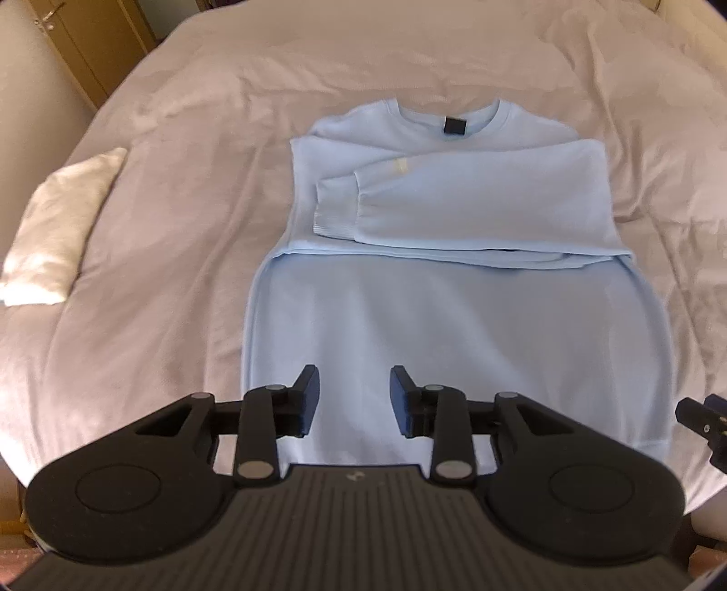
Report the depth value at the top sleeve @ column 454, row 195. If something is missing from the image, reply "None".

36.7 cm

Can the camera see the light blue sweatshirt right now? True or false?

true

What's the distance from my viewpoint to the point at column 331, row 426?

28.0 cm

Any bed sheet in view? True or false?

true

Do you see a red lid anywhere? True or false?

false

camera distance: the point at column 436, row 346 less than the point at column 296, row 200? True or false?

true

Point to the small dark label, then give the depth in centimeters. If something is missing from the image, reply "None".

column 455, row 126, 43.9 cm

